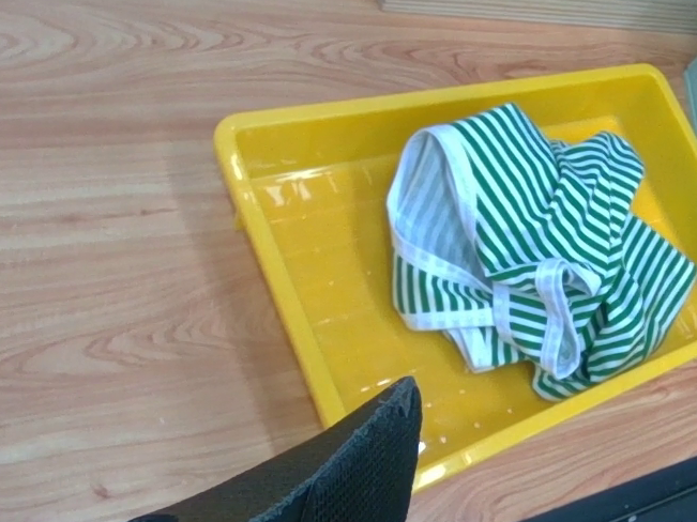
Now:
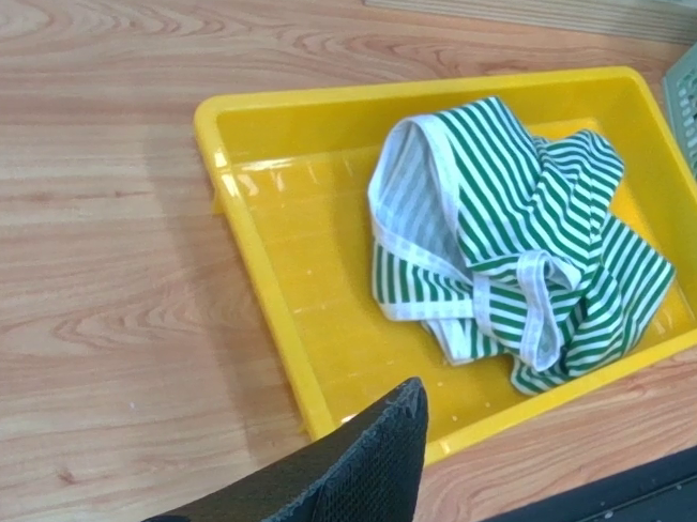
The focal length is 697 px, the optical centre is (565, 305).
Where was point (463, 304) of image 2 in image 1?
[483, 312]
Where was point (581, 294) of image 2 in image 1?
[602, 299]
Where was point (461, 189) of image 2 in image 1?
[479, 199]
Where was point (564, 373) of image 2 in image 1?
[586, 379]
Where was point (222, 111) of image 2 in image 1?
[240, 129]
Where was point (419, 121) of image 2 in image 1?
[435, 131]
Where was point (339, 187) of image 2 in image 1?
[359, 197]
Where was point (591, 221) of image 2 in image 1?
[611, 225]
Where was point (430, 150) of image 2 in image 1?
[447, 160]
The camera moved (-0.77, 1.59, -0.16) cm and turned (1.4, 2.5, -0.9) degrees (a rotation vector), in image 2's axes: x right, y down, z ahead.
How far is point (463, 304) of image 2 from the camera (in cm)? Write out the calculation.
Match in image 1: (483, 312)
Lens distortion: small
Without the rotation = (483, 312) rotated by (-1.4, -2.5, 0.9) degrees = (452, 328)
Shift in y = 328 - 304 = 24 px
Pixels from centre = 328 - 305 = 23 px
Depth = (focal length * move down - pixels from centre * move ahead) / shift = (697 * 1.59 - 23 * (-0.16)) / 24 = (1108.23 - (-3.68)) / 24 = 1111.91 / 24 = 46.3 cm
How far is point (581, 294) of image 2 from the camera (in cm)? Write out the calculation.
Match in image 1: (602, 299)
Lens distortion: small
Without the rotation = (602, 299) rotated by (-1.4, -2.5, 0.9) degrees = (572, 316)
Shift in y = 316 - 294 = 22 px
Pixels from centre = 316 - 305 = 11 px
Depth = (focal length * move down - pixels from centre * move ahead) / shift = (697 * 1.59 - 11 * (-0.16)) / 22 = (1108.23 - (-1.76)) / 22 = 1109.99 / 22 = 50.5 cm
